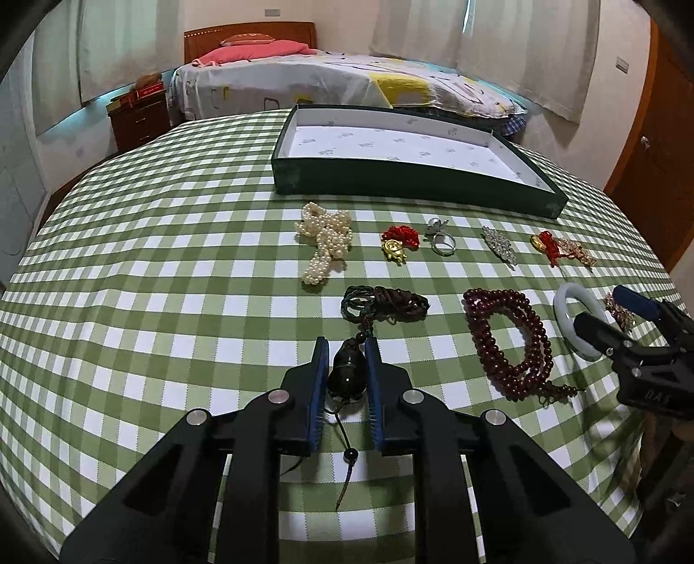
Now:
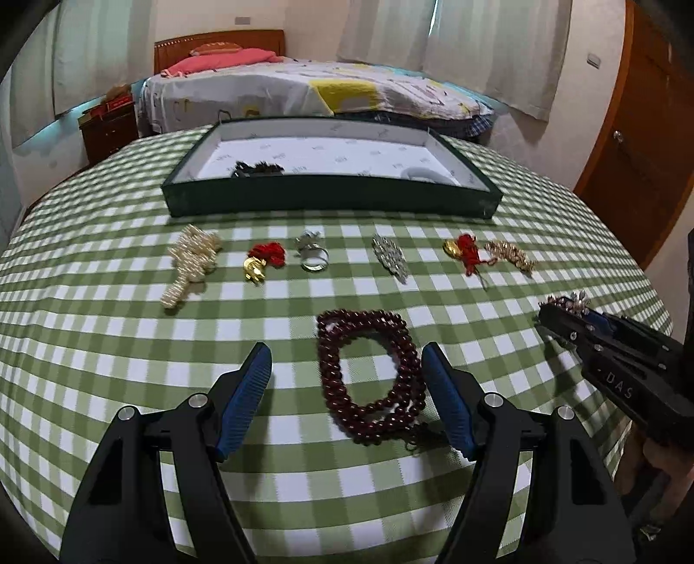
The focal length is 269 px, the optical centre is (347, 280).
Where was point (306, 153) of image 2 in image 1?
[391, 145]
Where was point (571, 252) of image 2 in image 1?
[615, 253]
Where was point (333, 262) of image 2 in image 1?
[457, 248]
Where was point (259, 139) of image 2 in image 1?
[336, 127]
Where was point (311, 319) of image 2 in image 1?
[457, 297]
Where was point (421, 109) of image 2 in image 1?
[465, 108]
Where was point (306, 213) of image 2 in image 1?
[416, 201]
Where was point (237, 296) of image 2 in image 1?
[383, 274]
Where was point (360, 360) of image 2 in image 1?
[499, 331]
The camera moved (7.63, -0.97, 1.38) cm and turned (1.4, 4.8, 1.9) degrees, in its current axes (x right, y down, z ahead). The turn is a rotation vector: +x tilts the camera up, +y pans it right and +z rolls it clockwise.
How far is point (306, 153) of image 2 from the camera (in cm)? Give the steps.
In image 1: (391, 145)
Lens distortion: too large to triangulate
Depth ≈ 30.6 cm
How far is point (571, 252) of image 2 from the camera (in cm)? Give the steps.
In image 1: (615, 253)
Lens distortion: too large to triangulate
Depth ≈ 25.6 cm
